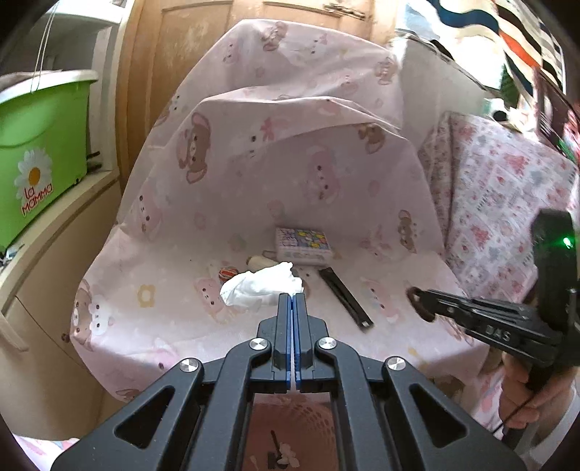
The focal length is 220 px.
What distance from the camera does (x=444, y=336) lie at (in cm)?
22.7

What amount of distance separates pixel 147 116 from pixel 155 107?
4.1 cm

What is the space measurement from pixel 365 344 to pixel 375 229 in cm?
21.1

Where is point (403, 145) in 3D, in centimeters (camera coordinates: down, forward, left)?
(-14.8, 28.7, -17.6)

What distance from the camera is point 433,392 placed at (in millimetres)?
46

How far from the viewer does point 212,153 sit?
0.915ft

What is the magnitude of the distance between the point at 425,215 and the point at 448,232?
134 millimetres

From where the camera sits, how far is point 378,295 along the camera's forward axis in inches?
11.03

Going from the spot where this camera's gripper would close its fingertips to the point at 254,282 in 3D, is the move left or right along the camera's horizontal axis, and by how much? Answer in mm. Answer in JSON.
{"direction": "left", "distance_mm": 19}

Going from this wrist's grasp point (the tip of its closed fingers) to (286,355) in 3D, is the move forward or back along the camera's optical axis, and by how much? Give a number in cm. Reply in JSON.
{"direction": "back", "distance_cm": 5.7}

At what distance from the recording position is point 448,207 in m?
0.43

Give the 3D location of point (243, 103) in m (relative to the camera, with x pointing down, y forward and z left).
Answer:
(-0.176, 0.241, 0.057)

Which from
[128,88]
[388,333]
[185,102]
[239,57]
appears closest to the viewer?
[388,333]

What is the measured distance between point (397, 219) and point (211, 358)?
0.37 metres

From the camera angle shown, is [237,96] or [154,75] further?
[154,75]

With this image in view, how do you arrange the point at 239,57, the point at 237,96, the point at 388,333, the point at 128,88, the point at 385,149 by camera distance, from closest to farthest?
the point at 388,333 → the point at 237,96 → the point at 385,149 → the point at 239,57 → the point at 128,88

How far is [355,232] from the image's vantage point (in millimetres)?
355

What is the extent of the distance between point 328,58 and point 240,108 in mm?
307

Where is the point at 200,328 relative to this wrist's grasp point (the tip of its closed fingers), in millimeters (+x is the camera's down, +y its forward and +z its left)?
(53, 69, 88)

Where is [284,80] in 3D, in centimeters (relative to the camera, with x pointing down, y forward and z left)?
(-34.2, 38.5, 0.8)

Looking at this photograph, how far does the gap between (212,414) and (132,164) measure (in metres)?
0.80

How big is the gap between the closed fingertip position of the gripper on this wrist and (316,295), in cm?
14.3

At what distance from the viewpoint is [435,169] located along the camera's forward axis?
44.7 centimetres

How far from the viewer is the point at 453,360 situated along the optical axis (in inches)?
8.11

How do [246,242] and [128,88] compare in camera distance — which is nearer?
[246,242]

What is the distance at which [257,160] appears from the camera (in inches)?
11.04

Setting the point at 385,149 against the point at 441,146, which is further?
the point at 441,146
